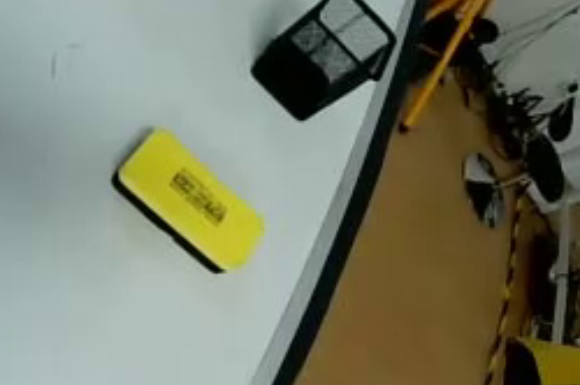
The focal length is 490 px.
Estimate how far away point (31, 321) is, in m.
0.27
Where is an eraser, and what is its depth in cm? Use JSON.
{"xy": [189, 198], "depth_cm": 33.6}
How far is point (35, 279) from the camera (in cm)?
28.4
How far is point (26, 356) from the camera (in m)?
0.26
